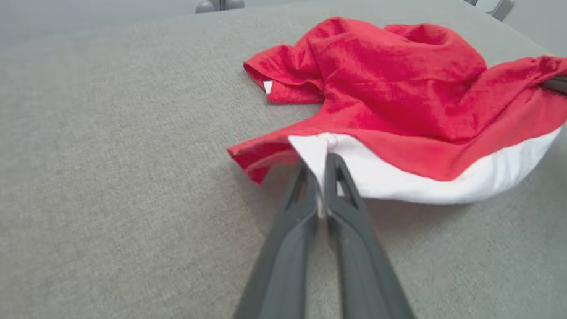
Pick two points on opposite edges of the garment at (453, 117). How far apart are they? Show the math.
Real size ≈ 24.2 cm
Opposite edges: (265, 92), (557, 132)
Apparent size = √((557 - 265)² + (132 - 92)²) = 295 px
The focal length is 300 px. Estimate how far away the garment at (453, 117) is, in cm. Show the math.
Depth = focal length × real size / apparent size = 300 × 24.2 / 295 = 24.6 cm
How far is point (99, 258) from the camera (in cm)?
16.9
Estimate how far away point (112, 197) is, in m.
0.193
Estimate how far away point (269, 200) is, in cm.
21.6
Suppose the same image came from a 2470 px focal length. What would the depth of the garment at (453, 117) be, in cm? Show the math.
Depth = focal length × real size / apparent size = 2470 × 24.2 / 295 = 202.6 cm
